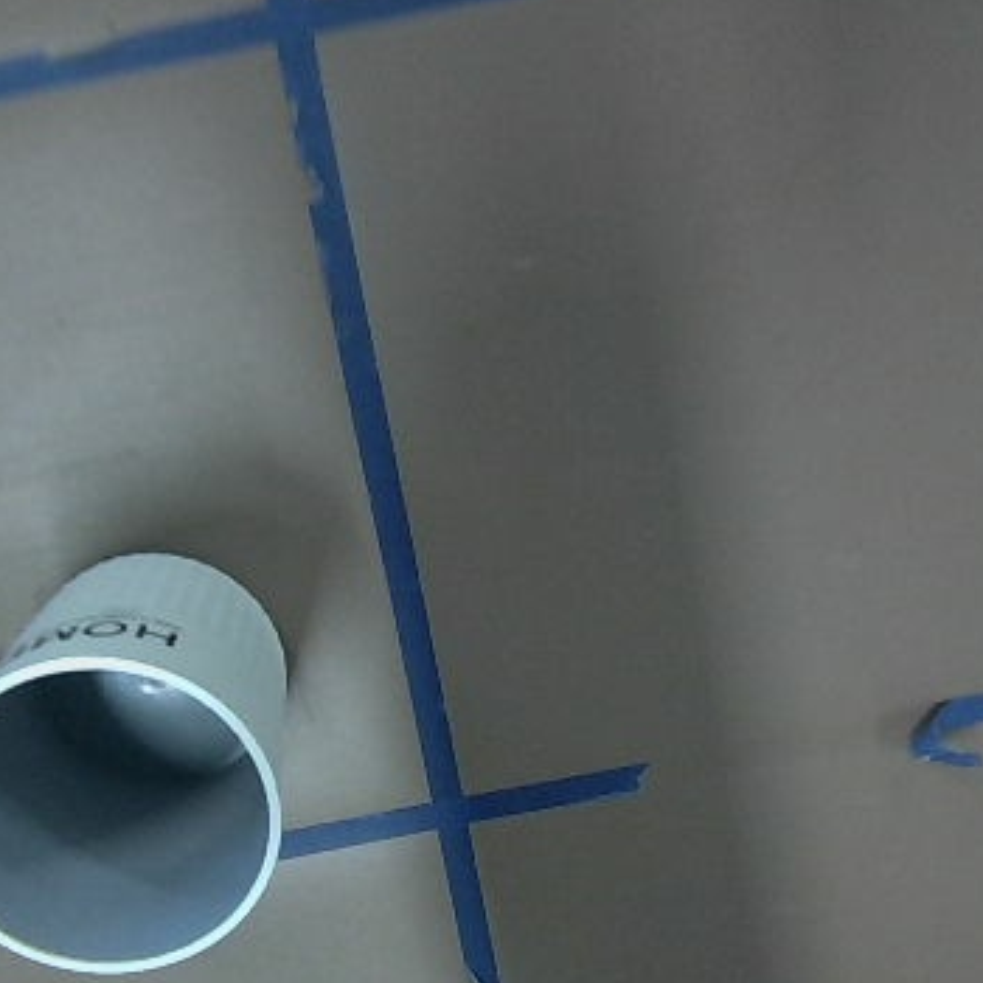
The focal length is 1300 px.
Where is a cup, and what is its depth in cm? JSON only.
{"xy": [99, 843], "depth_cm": 36.1}
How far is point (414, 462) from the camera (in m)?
0.374
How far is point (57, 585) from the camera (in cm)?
38.2
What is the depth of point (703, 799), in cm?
41.4
